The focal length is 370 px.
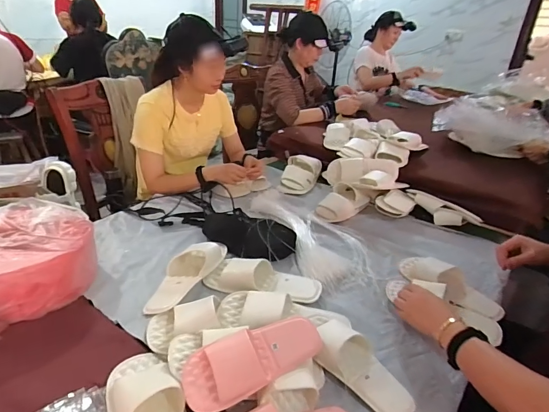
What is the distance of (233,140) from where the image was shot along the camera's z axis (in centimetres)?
139.6

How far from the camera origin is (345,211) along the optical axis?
1110mm

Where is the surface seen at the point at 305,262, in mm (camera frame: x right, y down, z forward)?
(74, 134, 884)

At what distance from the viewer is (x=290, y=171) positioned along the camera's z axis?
1.223 m

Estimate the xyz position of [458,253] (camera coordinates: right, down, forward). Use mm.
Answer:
(485, 125, 989)

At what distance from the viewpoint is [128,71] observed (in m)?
1.993

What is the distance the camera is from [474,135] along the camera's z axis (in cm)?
128.7

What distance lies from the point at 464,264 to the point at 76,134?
130.6cm

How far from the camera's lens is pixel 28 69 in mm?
1994

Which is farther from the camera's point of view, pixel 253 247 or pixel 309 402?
pixel 253 247

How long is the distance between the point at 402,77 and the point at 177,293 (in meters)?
1.750

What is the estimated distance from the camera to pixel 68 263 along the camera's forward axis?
28.97 inches

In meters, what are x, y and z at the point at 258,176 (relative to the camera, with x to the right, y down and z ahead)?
(-0.053, -0.097, 1.214)

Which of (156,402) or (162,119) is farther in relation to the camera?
(162,119)

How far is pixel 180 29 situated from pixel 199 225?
575 millimetres

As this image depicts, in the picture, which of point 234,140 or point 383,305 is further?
point 234,140

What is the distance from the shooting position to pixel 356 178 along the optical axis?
1.174 m

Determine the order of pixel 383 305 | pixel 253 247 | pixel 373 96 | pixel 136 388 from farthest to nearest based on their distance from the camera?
pixel 373 96, pixel 253 247, pixel 383 305, pixel 136 388

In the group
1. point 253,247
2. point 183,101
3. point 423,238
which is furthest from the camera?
point 183,101

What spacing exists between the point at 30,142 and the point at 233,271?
1.890m

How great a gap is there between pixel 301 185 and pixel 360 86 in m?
1.123

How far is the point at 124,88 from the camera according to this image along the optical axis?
1428mm

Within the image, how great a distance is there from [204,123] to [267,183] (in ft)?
1.019
